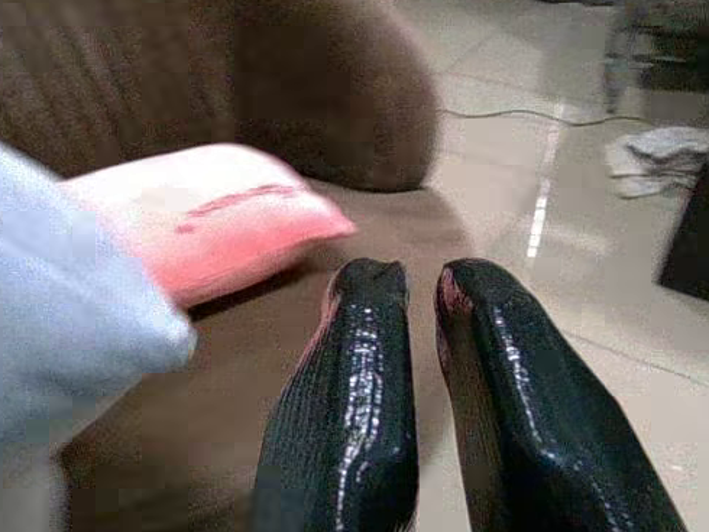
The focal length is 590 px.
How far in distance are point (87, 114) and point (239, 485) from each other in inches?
21.92

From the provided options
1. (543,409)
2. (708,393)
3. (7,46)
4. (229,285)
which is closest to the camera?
(543,409)

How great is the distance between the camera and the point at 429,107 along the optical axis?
0.82 metres

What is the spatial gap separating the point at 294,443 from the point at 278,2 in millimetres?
884

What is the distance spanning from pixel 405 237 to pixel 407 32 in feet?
0.98

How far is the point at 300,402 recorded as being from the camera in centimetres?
6.7

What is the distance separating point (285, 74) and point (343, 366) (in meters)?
0.85

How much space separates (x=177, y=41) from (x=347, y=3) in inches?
10.07

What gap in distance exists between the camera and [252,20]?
85.4cm

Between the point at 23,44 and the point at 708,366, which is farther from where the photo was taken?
the point at 708,366

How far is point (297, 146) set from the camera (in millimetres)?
900

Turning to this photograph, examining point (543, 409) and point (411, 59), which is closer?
point (543, 409)

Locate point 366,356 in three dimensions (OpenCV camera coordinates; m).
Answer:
(0.001, 0.010, 0.067)

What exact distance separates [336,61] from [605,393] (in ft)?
2.69

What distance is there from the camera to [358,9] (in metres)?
0.81

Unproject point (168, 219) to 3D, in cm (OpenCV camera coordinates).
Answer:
(-19.1, -4.9, 60.6)

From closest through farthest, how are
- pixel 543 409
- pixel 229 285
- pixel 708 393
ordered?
pixel 543 409 < pixel 229 285 < pixel 708 393

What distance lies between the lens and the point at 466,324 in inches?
3.11

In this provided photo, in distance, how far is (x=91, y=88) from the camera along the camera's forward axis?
2.676 feet

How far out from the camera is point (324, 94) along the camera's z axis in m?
0.85

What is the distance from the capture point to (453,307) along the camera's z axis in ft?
0.29

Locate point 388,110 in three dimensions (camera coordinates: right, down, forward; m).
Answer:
(0.047, -0.219, 0.816)

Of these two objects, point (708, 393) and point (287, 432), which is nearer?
point (287, 432)
